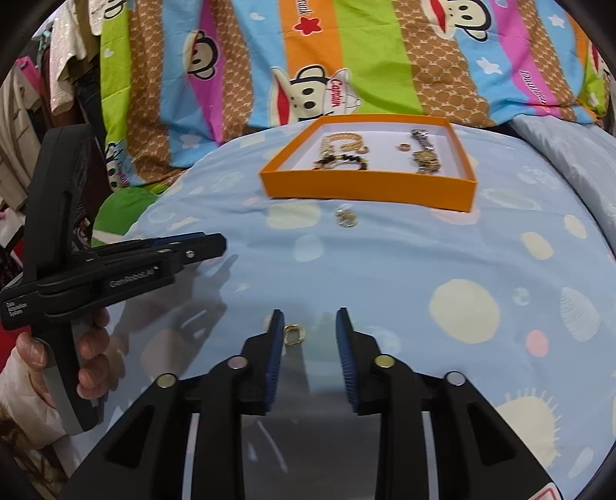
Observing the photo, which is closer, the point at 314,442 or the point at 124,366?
the point at 314,442

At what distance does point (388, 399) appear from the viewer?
0.064 metres

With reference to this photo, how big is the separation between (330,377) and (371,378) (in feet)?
0.163

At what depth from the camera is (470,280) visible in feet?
0.434

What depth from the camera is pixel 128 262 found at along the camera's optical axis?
0.092 meters

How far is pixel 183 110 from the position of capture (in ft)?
1.642

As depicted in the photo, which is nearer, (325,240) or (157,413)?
(157,413)

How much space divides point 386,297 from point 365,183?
10.5cm

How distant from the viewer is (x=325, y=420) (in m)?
0.102

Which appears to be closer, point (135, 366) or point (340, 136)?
point (135, 366)

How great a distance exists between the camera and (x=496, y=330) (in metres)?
0.105

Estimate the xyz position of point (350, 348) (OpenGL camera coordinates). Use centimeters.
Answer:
(1.7, -3.6, -9.1)

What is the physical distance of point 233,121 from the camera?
52.3 cm

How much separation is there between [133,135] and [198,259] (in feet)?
2.001

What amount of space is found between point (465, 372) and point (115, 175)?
0.771 meters

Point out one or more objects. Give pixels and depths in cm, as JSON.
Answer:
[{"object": "small gold earring", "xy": [293, 333], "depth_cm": 14.1}, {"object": "orange tray", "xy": [366, 185], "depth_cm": 19.8}]

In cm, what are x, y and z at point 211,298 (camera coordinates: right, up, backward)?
(-7.8, -3.1, -17.6)

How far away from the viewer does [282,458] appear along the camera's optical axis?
9.0 cm
